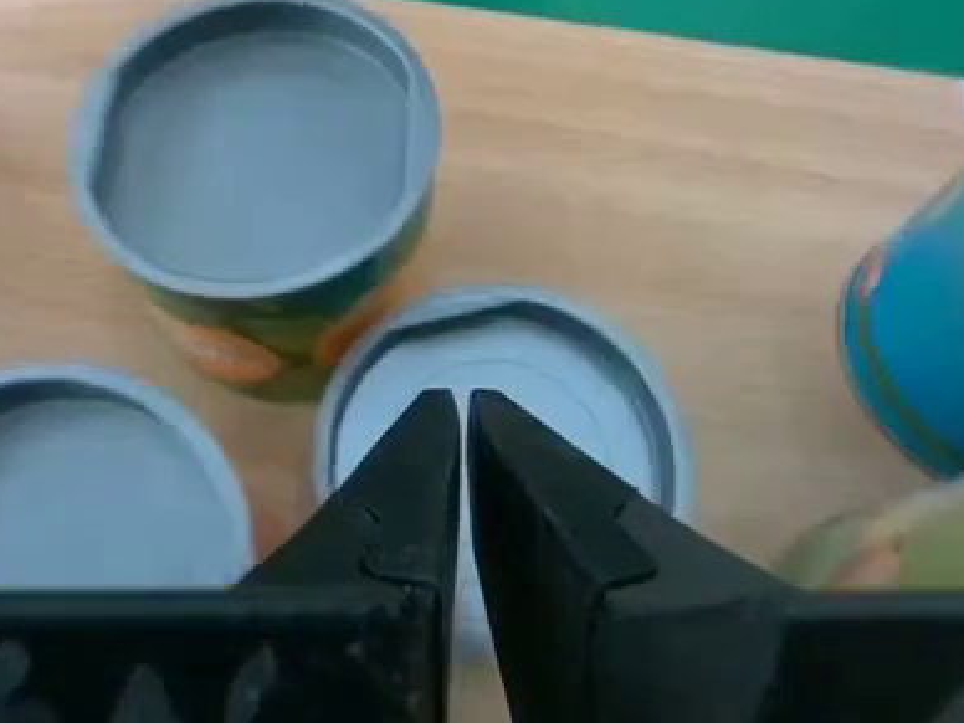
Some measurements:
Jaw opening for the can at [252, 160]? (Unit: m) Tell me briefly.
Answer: The can at [252, 160] is roughly 0.066 metres across.
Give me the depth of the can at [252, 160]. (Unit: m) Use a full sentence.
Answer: The camera's distance to the can at [252, 160] comes out to 0.142 metres.
